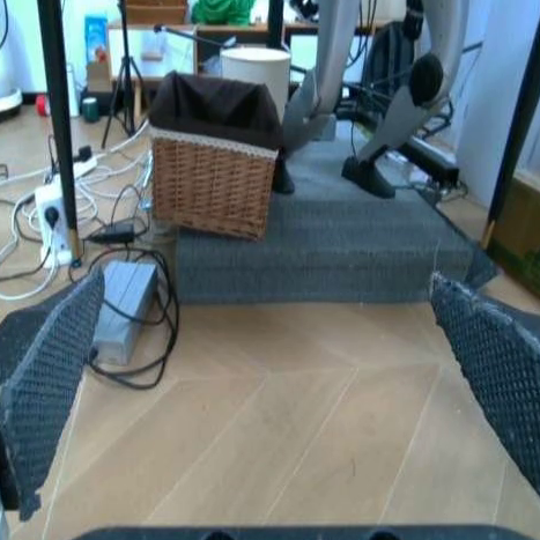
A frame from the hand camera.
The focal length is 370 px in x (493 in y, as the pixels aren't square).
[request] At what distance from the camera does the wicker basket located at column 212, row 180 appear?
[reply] 90.4cm.
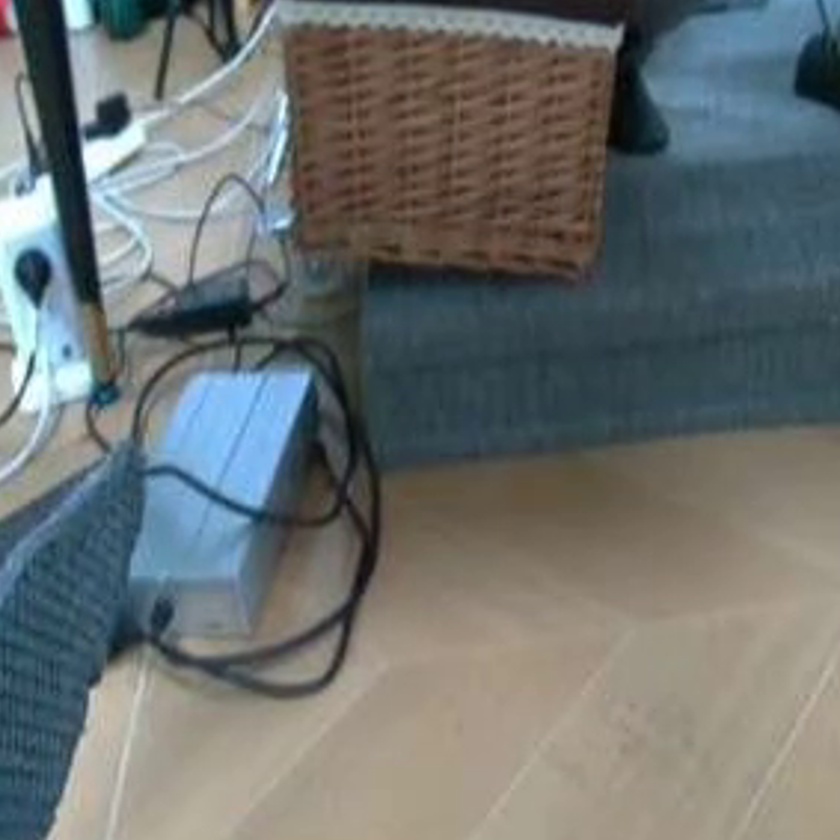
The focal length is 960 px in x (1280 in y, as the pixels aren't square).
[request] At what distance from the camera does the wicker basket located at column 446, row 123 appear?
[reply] 86.0cm.
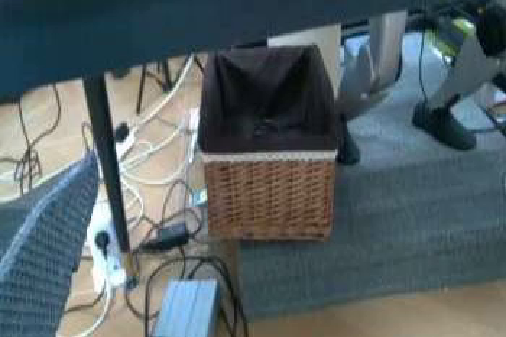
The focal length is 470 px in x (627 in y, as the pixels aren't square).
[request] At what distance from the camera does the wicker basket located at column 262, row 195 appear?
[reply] 106.3cm.
